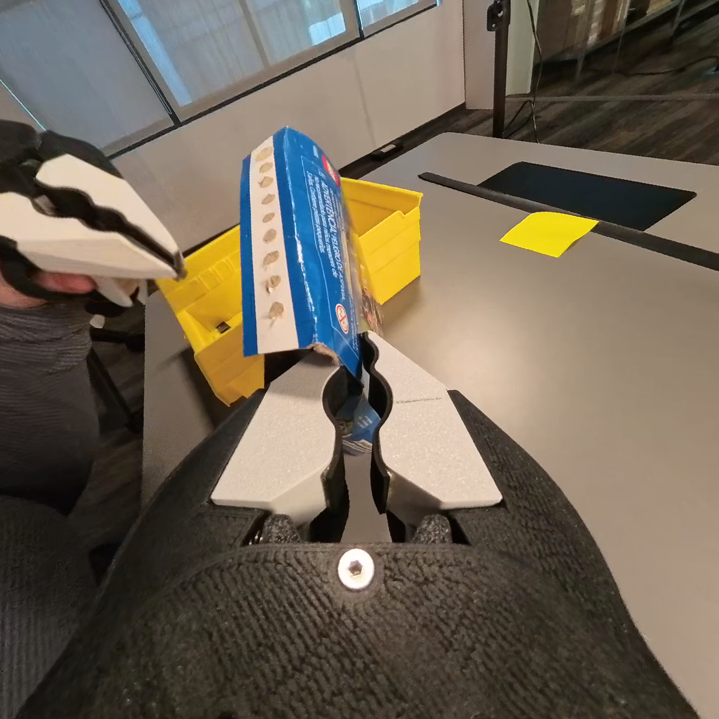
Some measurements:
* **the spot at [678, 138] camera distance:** 1.614 m
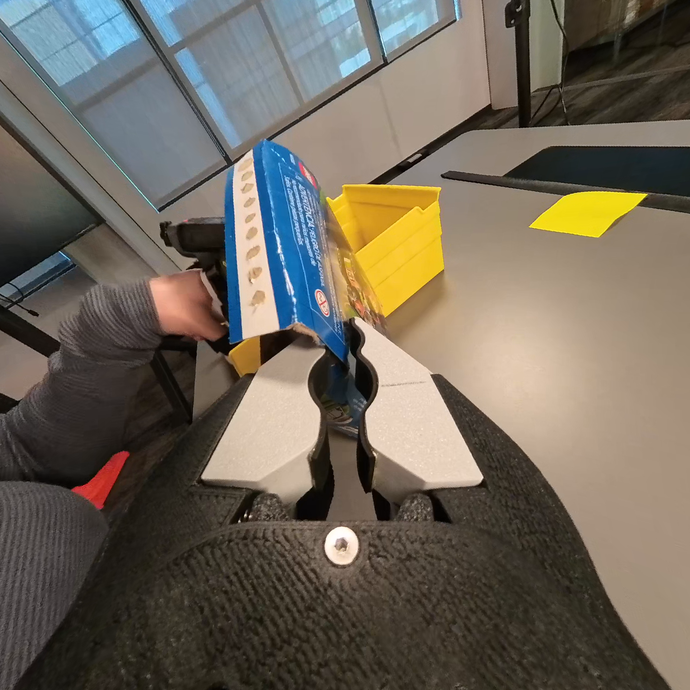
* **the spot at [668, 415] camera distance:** 0.186 m
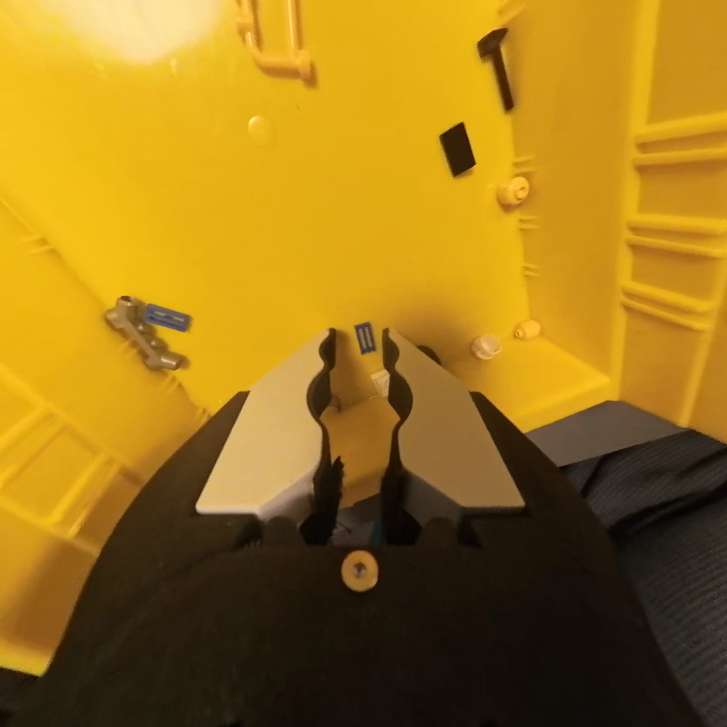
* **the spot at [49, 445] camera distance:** 0.094 m
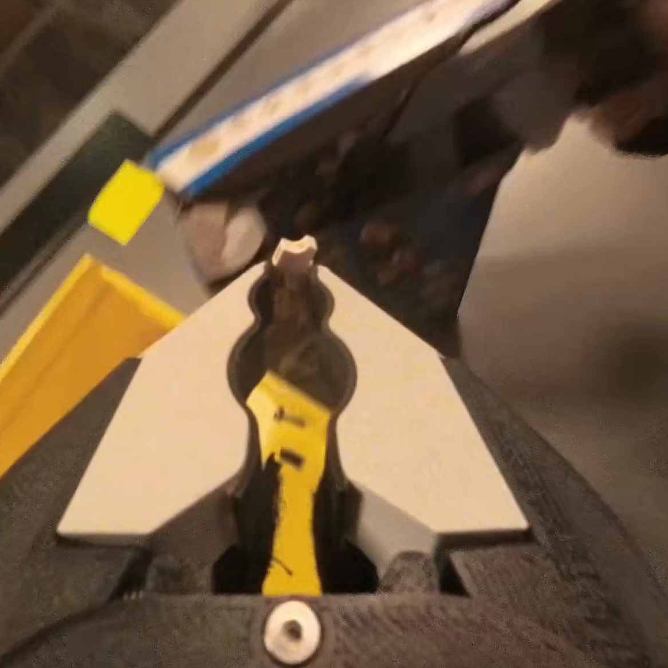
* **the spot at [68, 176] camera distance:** 0.522 m
